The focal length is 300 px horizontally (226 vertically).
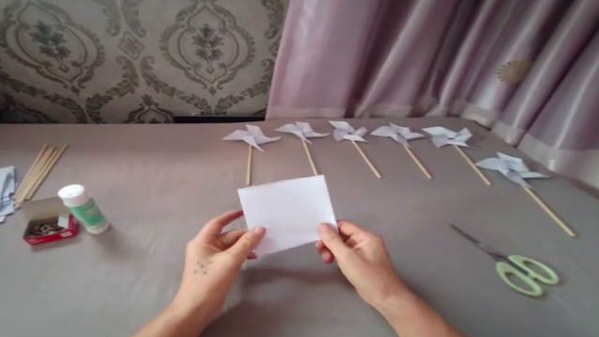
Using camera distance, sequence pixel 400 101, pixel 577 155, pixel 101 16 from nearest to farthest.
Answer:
pixel 101 16
pixel 577 155
pixel 400 101

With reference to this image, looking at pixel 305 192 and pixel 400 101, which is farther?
pixel 400 101

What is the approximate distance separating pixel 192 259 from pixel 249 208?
0.092 m

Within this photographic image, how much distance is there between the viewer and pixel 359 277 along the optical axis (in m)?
0.315

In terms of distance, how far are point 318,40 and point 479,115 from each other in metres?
0.527

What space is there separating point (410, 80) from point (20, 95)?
0.997 meters

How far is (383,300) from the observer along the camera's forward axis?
306 mm

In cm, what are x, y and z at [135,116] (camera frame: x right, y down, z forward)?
(-47.0, -19.9, 80.5)

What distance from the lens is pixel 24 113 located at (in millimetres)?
750

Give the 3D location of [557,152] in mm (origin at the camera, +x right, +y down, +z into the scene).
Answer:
(497, -41, 662)

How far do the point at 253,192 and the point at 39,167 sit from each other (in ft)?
1.452

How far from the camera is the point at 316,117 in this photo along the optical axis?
2.573ft

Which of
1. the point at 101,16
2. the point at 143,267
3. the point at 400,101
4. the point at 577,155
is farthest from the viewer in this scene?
the point at 400,101

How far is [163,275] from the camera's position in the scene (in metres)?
0.347

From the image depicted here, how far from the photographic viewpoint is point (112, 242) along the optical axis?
1.254 feet

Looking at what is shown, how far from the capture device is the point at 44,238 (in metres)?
0.364

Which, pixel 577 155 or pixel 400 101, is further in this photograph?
pixel 400 101

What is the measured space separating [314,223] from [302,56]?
1.617ft

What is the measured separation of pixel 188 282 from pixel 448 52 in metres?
0.838

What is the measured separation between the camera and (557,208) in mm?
567

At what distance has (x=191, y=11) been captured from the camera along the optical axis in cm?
61.5

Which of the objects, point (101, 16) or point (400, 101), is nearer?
point (101, 16)

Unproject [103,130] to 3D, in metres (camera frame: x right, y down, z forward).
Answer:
(-0.448, -0.115, 0.634)
